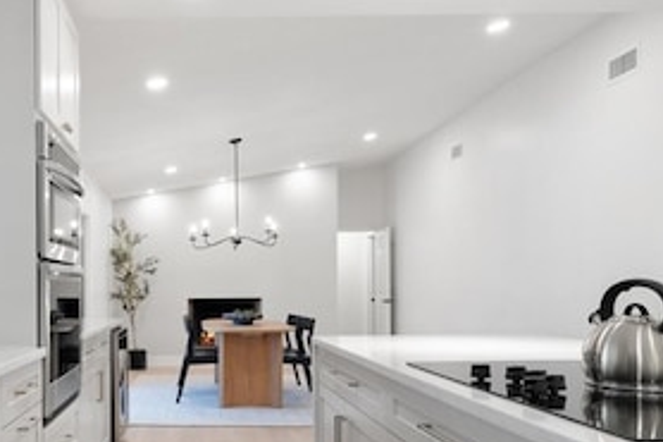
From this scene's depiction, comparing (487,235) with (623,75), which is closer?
(623,75)

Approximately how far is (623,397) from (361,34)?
371cm

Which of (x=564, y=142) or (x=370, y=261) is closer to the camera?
(x=564, y=142)

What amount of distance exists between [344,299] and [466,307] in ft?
12.1

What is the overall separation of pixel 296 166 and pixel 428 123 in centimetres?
247

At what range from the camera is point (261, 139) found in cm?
738

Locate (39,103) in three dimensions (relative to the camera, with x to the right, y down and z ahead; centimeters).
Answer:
(-114, -46, 231)

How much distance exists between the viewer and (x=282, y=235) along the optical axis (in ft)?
31.2

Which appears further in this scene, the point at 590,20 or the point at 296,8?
the point at 590,20

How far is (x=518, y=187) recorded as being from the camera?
5.88 metres

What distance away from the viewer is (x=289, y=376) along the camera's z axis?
8.15m

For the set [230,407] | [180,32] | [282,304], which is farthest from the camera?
[282,304]

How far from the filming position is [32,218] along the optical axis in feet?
7.34

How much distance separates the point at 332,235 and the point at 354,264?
33.0 inches

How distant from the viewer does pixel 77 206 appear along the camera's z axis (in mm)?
2856

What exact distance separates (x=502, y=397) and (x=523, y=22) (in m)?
4.04

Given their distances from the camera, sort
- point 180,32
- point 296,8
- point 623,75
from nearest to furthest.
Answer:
point 296,8 < point 180,32 < point 623,75

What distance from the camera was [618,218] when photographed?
4.59 meters

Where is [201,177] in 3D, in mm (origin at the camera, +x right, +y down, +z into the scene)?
(-1943, -604, 9004)

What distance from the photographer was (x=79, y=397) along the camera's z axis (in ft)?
9.20

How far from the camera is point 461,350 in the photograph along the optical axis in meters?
2.31

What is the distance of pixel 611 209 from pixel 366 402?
10.4 feet

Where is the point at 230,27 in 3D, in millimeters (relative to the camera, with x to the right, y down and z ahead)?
(-682, -1202, 4071)
